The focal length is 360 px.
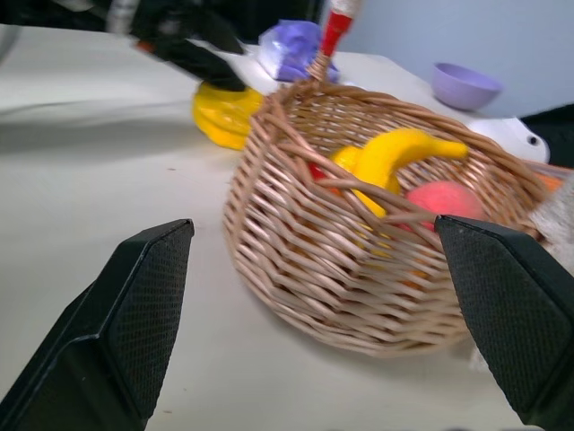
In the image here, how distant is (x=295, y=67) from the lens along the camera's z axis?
1.839ft

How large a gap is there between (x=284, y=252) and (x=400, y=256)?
0.06 m

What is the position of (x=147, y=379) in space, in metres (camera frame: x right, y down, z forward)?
(-0.026, 0.032, 0.069)

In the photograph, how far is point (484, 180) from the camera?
0.27m

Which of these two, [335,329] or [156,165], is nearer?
[335,329]

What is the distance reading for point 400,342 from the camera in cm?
20.0

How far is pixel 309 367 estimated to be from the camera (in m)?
0.20

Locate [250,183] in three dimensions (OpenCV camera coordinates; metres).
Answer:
(-0.018, -0.018, 0.200)

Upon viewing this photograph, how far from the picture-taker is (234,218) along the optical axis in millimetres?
218

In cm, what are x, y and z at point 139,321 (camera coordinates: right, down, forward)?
(-2.7, 2.0, 6.6)

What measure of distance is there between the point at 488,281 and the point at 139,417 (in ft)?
0.25

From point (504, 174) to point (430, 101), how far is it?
0.49 metres

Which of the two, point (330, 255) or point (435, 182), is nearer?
point (330, 255)

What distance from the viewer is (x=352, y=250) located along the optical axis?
171 mm

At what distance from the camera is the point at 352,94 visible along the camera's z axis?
298mm

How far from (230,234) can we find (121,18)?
0.630 ft

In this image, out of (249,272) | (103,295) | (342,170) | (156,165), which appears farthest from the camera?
(156,165)

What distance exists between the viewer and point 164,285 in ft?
0.26

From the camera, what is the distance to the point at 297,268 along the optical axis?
19.3 centimetres

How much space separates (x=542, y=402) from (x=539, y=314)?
0.02 metres

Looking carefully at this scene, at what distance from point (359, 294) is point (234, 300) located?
3.16 inches

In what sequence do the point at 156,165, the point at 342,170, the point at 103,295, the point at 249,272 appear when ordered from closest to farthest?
the point at 103,295 → the point at 342,170 → the point at 249,272 → the point at 156,165

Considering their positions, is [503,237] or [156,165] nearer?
[503,237]
